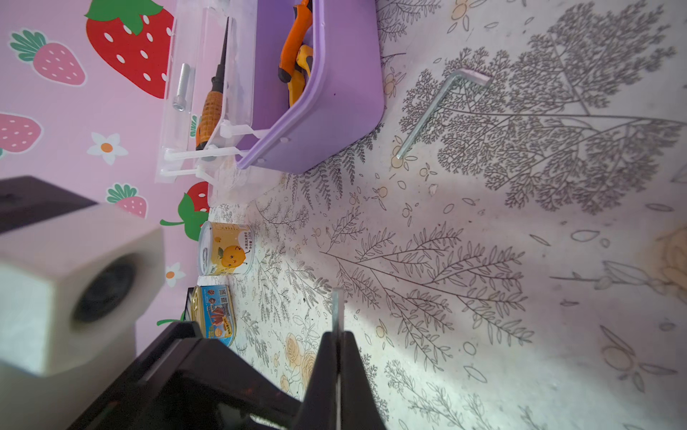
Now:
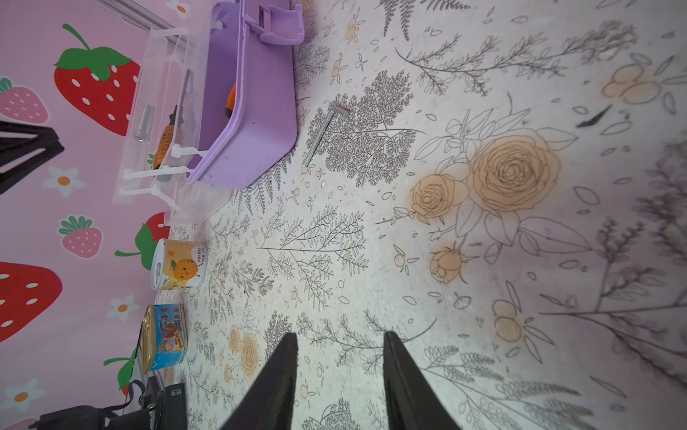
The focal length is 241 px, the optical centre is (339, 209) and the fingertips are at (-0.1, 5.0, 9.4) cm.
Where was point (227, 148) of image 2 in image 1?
[294, 129]
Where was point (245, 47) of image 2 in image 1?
out of view
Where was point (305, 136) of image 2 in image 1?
[397, 113]
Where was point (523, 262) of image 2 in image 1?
out of view
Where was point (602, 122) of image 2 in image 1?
out of view
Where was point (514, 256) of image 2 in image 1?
out of view
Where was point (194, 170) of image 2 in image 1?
[247, 153]
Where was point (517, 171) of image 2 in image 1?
out of view
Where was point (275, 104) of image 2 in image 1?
[358, 65]
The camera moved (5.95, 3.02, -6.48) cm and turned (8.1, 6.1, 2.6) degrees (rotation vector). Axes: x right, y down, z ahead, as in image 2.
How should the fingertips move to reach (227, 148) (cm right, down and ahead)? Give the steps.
Match in image 1: (294, 129)
Lens distortion: small
Without the rotation = (294, 129) rotated by (-8.1, -6.1, -2.6) degrees = (266, 166)
Shift in x = 266 - 227 = 39 px
Pixels from centre = 266 - 339 = -73 px
Depth = (focal length * move right - pixels from centre * move ahead) / shift = (241 * 5.95 - (-73) * (-6.48)) / 39 = (1433.95 - 473.04) / 39 = 960.91 / 39 = 24.6 cm
Right of the camera ~ -11.4 cm
Down from the camera ~ -5.8 cm
Offset = (right, down, depth) - fingertips = (-11.4, -5.8, 24.6) - (-0.1, 5.0, 9.4) = (-11.3, -10.8, 15.2) cm
Is that point where the fingertips would close? no
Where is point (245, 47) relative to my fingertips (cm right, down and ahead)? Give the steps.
Match in image 1: out of view, so can't triangulate
Estimated depth ~ 23.5 cm
Right of the camera ~ -9.2 cm
Down from the camera ~ -14.8 cm
Offset = (right, down, depth) - fingertips = (-9.2, -14.8, 23.5) - (-0.1, 5.0, 9.4) = (-9.1, -19.8, 14.1) cm
Is that point where the fingertips would close? no
